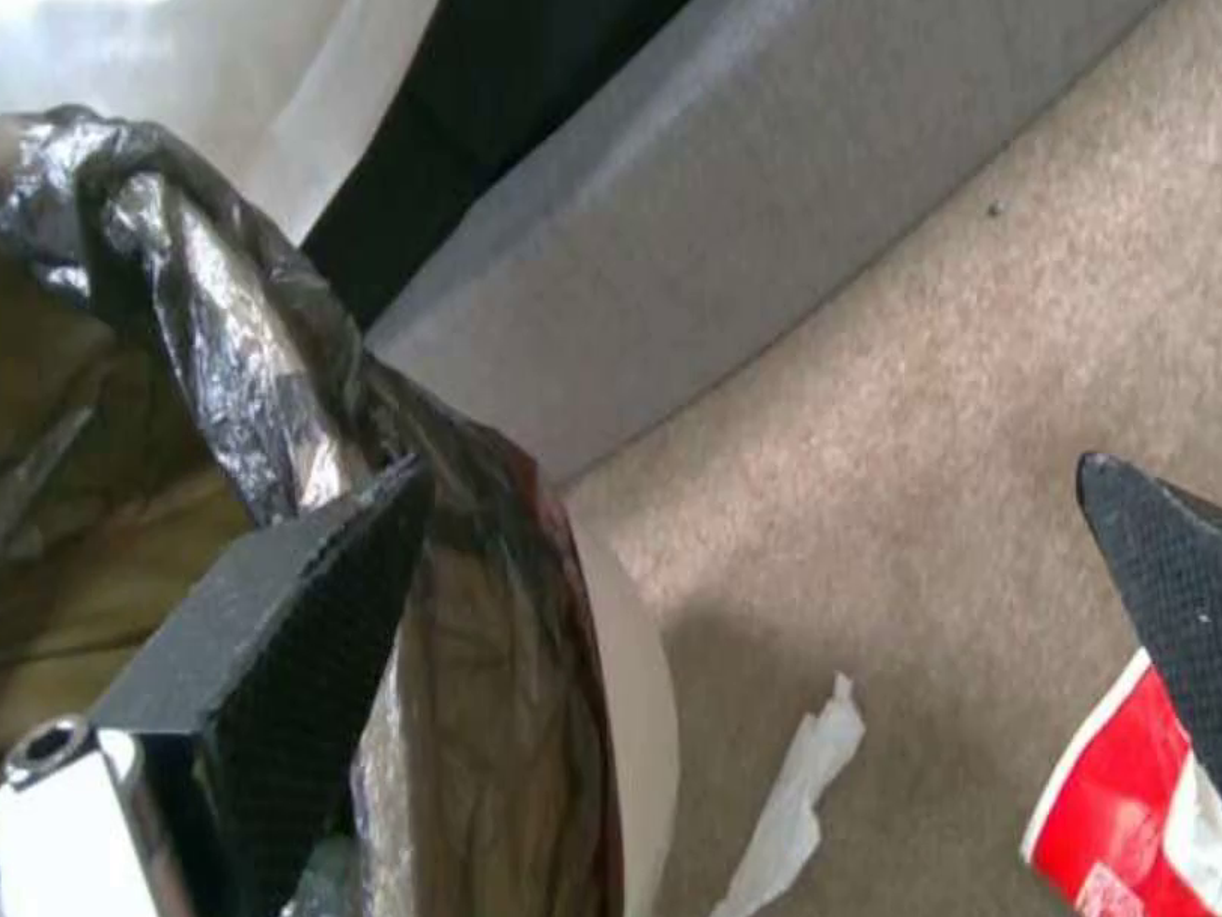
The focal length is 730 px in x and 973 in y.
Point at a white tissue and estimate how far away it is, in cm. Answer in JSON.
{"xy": [793, 797], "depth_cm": 43.4}
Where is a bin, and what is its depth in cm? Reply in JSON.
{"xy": [238, 313], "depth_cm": 13.2}
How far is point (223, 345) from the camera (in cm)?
13.4
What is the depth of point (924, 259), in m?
0.487
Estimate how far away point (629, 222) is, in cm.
41.6
